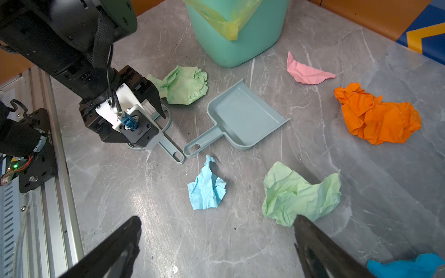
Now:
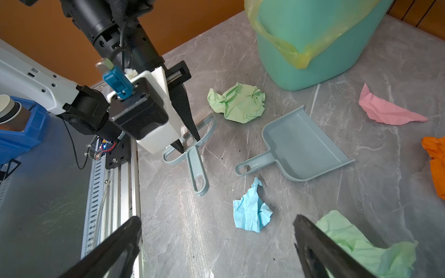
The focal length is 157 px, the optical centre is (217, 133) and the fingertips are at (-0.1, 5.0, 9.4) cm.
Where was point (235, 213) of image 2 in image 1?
[191, 196]
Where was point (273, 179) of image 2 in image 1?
[224, 153]
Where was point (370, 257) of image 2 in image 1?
[310, 195]
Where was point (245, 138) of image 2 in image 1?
[193, 120]
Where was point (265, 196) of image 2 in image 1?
[220, 171]
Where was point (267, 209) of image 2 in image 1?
[221, 182]
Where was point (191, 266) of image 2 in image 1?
[151, 268]
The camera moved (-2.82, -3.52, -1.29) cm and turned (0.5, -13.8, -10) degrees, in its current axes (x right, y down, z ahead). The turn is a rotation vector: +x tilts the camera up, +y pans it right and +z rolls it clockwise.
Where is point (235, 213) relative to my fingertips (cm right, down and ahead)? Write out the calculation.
Same point in image 1: (191, 196)
Lens distortion: small, but non-square pixels can throw off triangulation
Estimated depth: about 27.4 cm
Right of the camera: about 3.2 cm
Down from the camera: about 13.0 cm
From the fingertips = (right, down, depth) - fingertips = (3.2, 13.0, 27.4) - (-0.1, 5.0, 9.4) = (3.3, 8.0, 18.0) cm
Is that point where the fingertips would close? no
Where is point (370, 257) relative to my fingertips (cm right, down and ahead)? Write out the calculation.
Same point in image 1: (310, 195)
Lens distortion: small, but non-square pixels can throw off triangulation
Estimated depth: about 18.2 cm
Right of the camera: about 17.9 cm
Down from the camera: about 13.5 cm
From the fingertips = (right, down, depth) - fingertips = (17.9, 13.5, 18.2) - (-0.1, 5.0, 9.4) = (18.0, 8.5, 8.8) cm
Is that point where the fingertips would close? no
